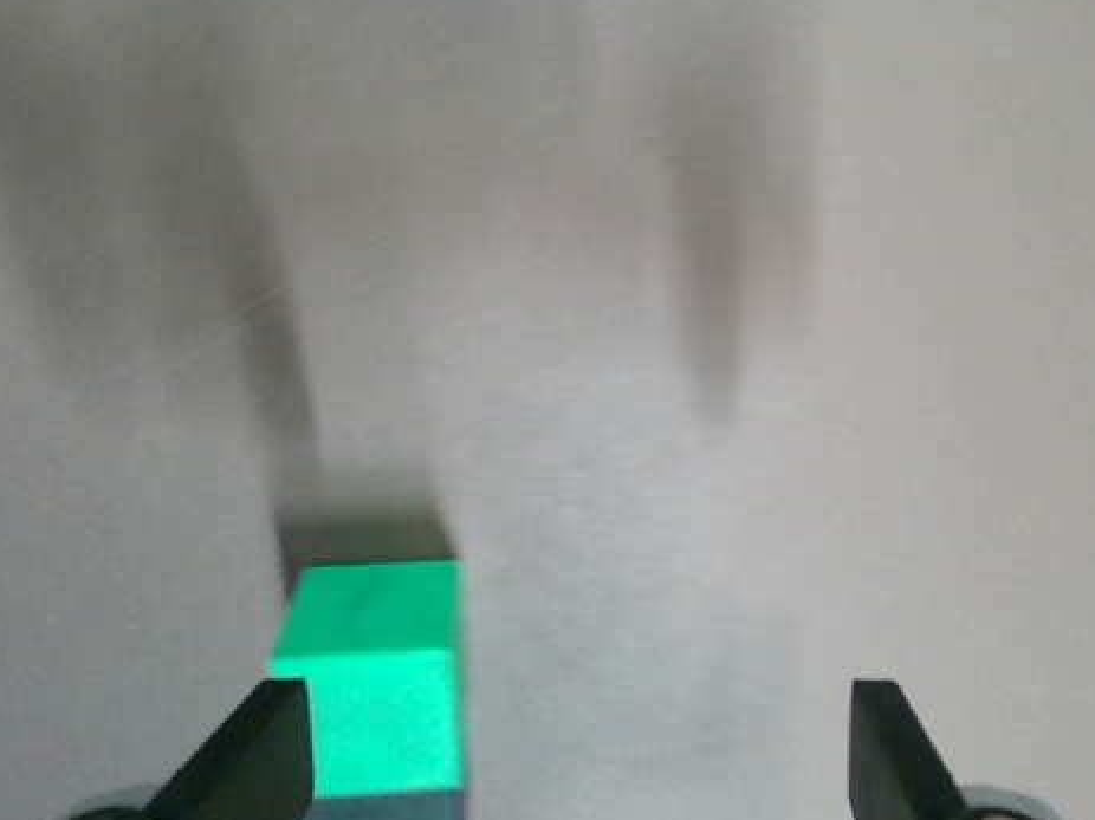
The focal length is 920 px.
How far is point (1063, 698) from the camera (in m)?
0.235
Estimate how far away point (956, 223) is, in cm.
19.2
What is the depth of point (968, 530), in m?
0.216
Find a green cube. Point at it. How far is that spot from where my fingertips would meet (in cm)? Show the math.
Where the fingertips would meet: at (583, 739), depth ≈ 16.4 cm
Green cube: at (367, 636), depth ≈ 17.1 cm
Ahead = object depth - fingertip depth = 17.1 - 16.4 = 0.7 cm
Right of the fingertips ≈ -4.1 cm
Down from the fingertips ≈ -1.7 cm
Straight-line distance = √(ahead² + right² + down²) = √(0.7² + (-4.1)² + (-1.7)²) = 4.5 cm
